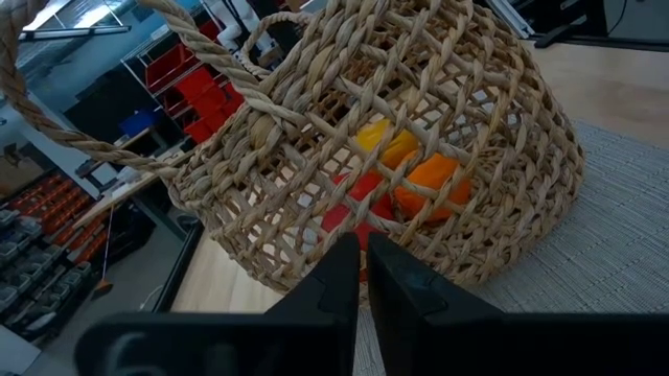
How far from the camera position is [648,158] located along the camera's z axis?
27.8cm

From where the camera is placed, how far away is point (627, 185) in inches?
10.55

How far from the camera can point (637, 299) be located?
8.08 inches

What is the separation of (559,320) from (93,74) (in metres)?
5.419

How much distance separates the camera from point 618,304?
20.8 cm

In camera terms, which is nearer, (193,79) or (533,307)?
(533,307)

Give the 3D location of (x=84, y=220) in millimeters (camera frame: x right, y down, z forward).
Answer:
(-1982, 233, 2622)

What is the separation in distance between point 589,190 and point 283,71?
0.887ft

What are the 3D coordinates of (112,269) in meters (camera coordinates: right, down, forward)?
(-2.542, 0.891, 3.789)

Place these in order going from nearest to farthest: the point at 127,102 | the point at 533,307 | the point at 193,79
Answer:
the point at 533,307 < the point at 193,79 < the point at 127,102

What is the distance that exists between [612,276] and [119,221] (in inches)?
180.11

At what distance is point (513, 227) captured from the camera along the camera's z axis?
0.744ft

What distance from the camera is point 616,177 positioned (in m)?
0.280

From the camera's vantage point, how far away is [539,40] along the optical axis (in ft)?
1.803

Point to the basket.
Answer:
[417,136]

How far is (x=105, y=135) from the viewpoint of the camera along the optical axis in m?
4.408

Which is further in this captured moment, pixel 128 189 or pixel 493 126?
pixel 128 189

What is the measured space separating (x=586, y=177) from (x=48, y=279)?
463.3cm
